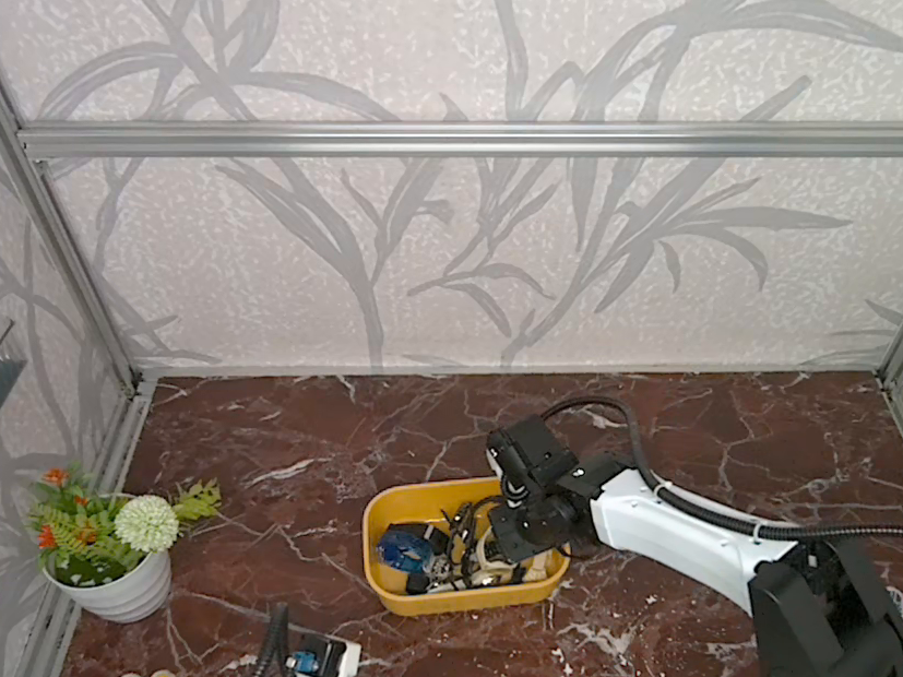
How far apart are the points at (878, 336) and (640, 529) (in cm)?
77.5
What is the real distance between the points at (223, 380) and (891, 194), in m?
0.98
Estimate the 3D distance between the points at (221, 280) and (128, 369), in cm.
23.4
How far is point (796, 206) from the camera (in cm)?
106.5
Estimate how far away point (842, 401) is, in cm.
119.6
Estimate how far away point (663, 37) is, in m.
0.89
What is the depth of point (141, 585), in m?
0.91
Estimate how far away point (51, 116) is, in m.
0.95
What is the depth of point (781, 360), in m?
1.27
